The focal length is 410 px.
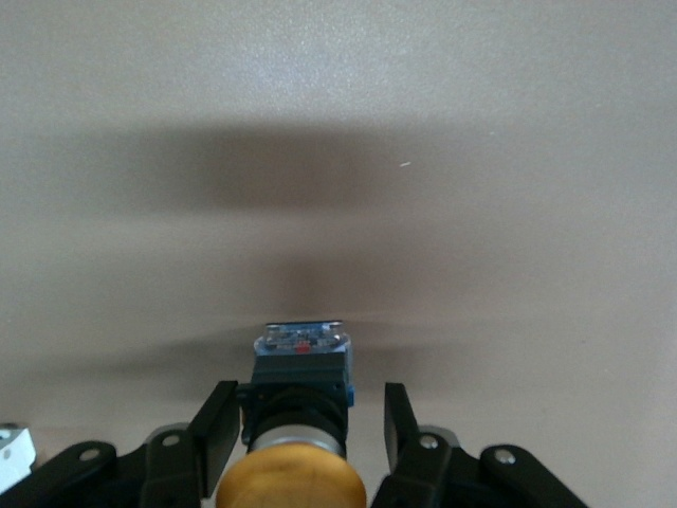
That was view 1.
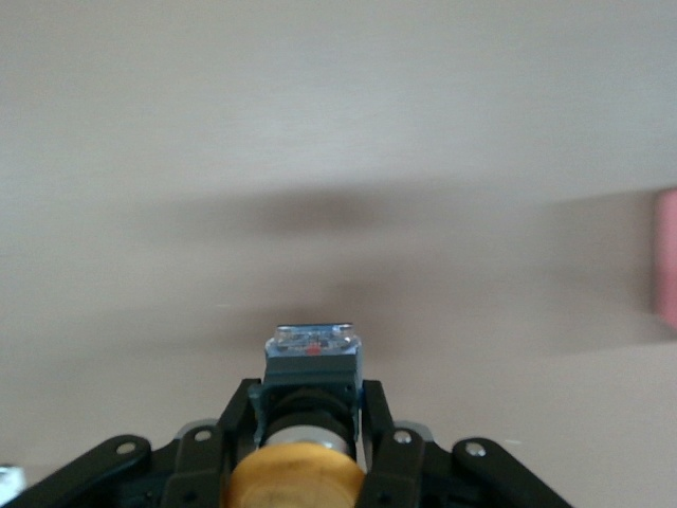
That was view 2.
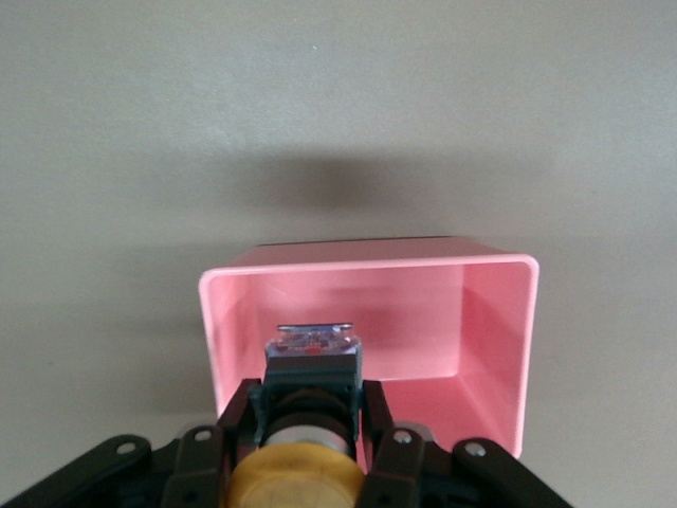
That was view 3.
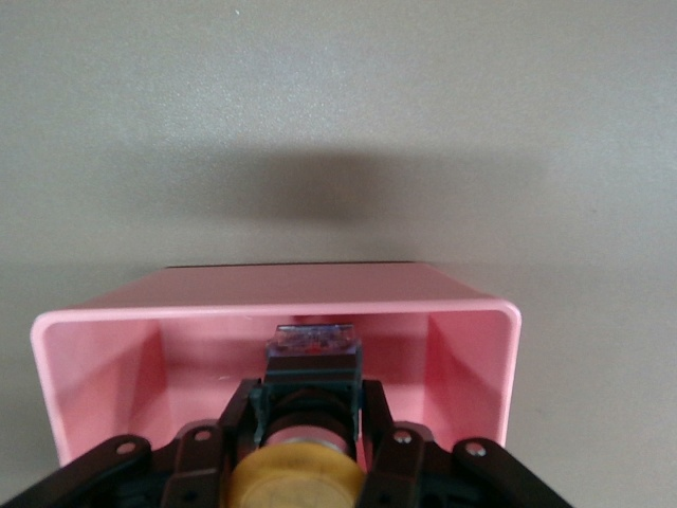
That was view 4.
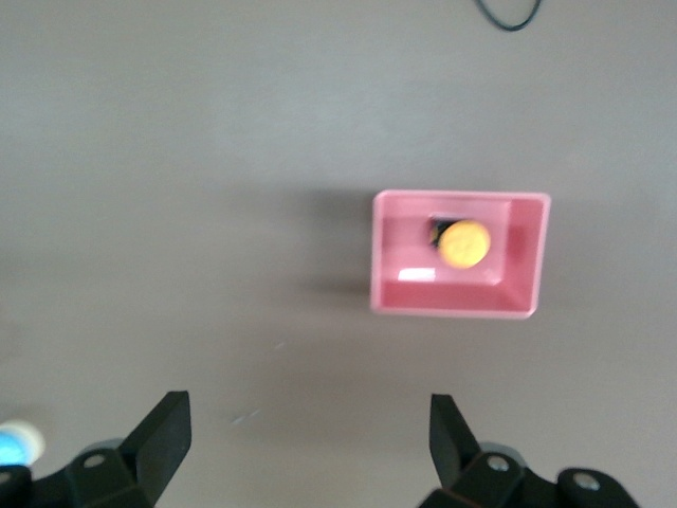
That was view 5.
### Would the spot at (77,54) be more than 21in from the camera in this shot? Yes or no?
no

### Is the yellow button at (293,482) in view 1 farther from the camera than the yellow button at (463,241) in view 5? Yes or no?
no

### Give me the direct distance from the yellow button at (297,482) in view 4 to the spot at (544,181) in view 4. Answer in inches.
6.7

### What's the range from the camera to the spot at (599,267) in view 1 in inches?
6.7

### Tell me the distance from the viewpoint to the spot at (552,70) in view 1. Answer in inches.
5.7

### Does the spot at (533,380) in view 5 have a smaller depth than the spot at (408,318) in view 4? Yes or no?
no

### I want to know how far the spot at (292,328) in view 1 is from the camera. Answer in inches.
6.6

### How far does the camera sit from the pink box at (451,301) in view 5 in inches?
15.7

